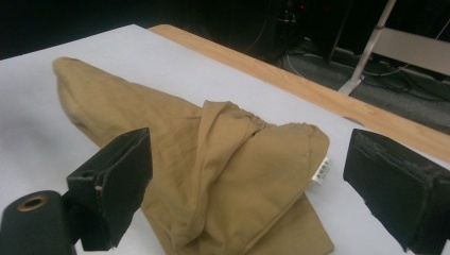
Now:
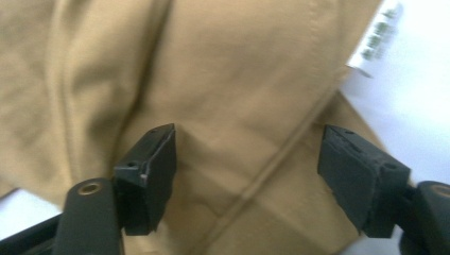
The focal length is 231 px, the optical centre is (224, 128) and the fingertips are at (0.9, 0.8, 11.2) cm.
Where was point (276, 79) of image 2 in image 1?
[282, 179]
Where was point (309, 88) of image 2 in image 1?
[296, 185]
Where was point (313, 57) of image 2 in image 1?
[298, 173]
